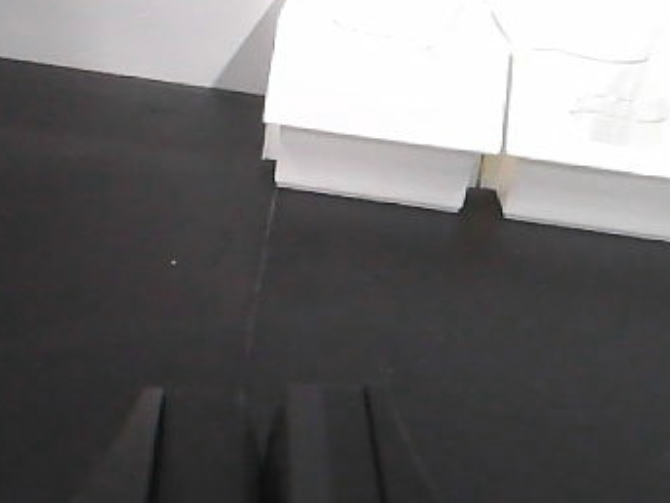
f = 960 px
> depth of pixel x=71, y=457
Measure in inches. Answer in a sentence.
Pixel x=71, y=457 is at a depth of 15.1 inches.
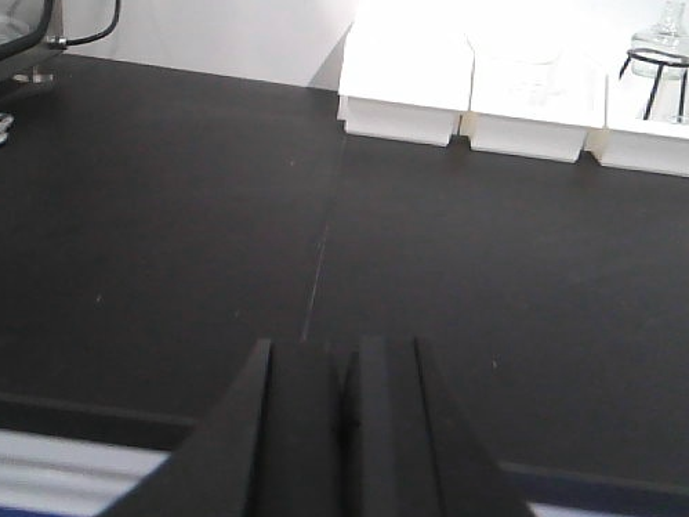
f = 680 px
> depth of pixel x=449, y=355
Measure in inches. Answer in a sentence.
Pixel x=449, y=355 is at a depth of 17.8 inches.
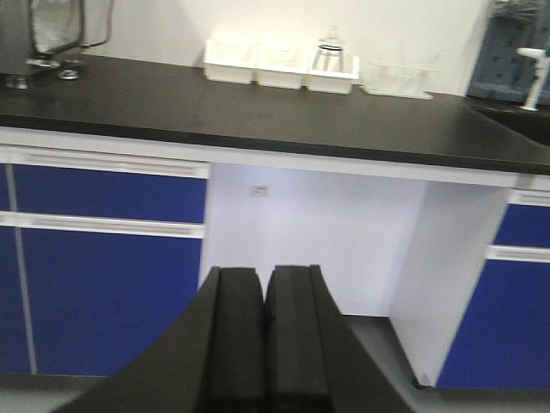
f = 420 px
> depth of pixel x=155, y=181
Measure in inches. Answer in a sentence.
Pixel x=155, y=181 is at a depth of 34.9 inches.
